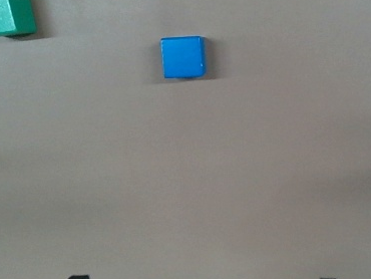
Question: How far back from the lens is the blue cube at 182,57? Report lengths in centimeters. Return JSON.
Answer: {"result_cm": 48.8}

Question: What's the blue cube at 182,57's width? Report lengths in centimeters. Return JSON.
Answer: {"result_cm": 5.6}

